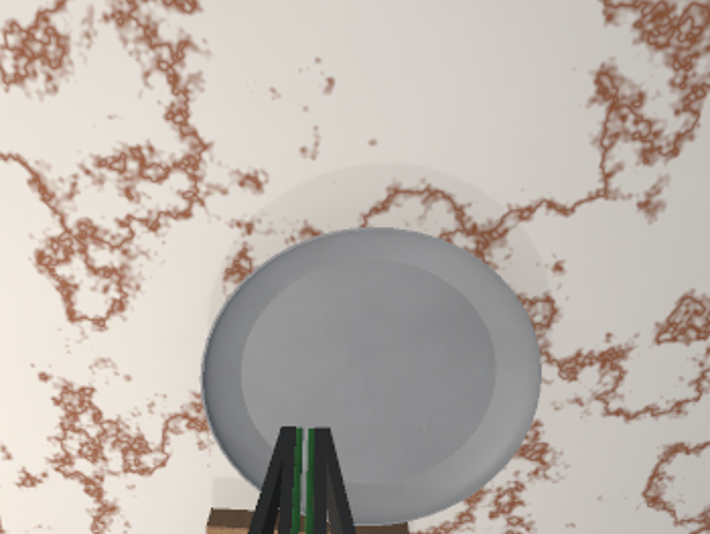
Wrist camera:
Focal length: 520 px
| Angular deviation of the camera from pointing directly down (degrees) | 17 |
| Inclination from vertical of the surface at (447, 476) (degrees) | 62 |
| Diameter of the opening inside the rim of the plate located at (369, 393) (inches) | 6 |
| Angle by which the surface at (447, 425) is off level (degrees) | 0 |
